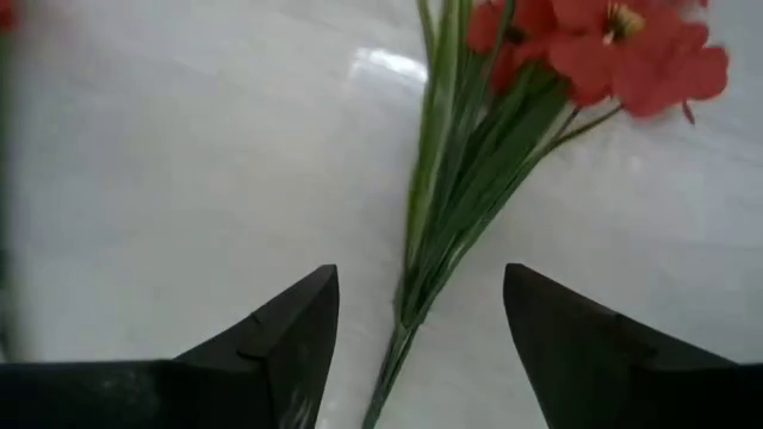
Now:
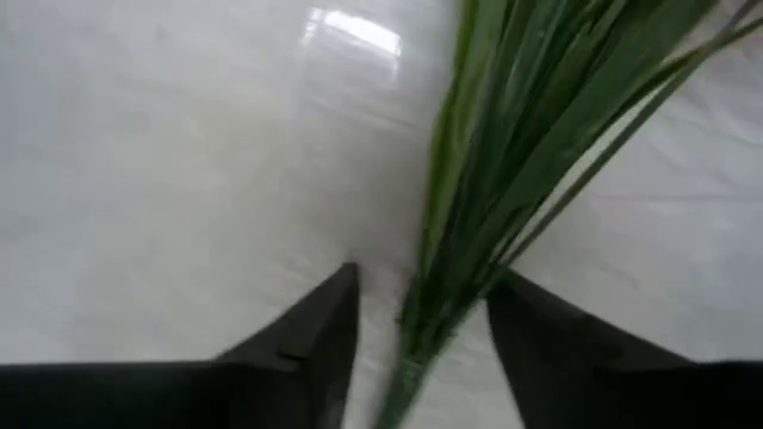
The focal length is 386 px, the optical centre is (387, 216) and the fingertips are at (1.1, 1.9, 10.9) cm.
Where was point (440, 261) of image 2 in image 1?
[417, 261]
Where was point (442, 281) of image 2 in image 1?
[418, 275]
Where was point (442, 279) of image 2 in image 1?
[418, 273]
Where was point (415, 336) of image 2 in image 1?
[402, 310]
